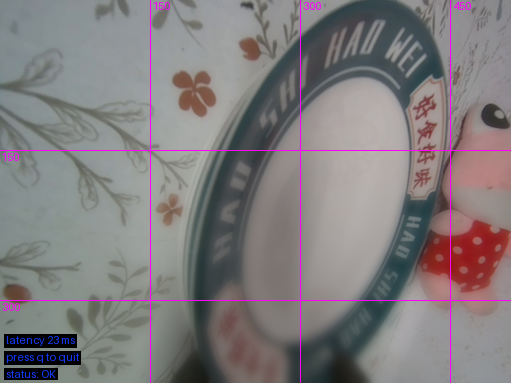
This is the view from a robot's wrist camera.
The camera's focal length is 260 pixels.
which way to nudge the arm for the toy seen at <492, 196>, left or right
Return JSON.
{"answer": "right"}
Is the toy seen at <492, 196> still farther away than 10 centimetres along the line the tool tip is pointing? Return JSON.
{"answer": true}
